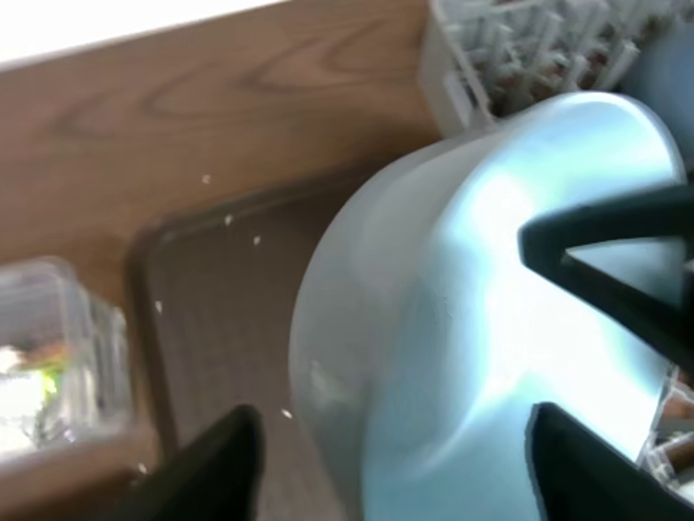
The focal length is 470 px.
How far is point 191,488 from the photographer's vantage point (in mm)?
68

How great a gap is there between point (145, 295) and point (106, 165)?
0.496 feet

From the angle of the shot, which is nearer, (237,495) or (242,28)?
(237,495)

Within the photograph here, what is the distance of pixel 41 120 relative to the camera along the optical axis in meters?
0.520

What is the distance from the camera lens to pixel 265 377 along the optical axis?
0.414m

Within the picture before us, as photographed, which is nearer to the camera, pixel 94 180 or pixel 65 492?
pixel 65 492

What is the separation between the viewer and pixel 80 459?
15.89 inches

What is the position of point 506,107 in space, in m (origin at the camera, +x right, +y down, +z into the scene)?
(0.172, -0.164, 0.488)

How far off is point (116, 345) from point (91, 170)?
0.195 m

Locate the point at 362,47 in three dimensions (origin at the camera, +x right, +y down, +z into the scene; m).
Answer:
(0.019, -0.244, 0.538)

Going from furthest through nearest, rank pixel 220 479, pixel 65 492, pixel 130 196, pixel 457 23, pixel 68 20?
1. pixel 68 20
2. pixel 130 196
3. pixel 457 23
4. pixel 65 492
5. pixel 220 479

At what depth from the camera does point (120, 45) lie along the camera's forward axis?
1.807 feet

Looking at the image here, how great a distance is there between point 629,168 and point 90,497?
443 mm

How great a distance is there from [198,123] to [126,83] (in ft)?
0.322

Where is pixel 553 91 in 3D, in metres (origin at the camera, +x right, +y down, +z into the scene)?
(0.225, -0.184, 0.491)

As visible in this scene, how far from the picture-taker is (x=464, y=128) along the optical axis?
437 mm

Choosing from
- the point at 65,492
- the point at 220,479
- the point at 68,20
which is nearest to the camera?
the point at 220,479

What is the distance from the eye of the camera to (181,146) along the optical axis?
0.502m

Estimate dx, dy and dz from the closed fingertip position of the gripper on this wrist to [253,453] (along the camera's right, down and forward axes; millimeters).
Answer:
(-28, 6, 4)

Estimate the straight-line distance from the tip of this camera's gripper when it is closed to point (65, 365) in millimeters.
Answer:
366

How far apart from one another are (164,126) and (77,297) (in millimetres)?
223

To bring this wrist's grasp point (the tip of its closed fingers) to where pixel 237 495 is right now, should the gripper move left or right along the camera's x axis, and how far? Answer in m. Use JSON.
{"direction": "left", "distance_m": 0.028}

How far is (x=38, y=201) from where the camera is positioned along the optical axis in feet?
1.597

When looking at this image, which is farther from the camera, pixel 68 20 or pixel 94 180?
pixel 68 20

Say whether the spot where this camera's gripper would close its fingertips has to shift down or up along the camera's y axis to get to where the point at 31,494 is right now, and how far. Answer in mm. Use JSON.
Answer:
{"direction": "down", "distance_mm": 152}

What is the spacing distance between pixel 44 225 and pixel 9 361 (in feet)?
0.454

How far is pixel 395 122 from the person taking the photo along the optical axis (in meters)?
0.501
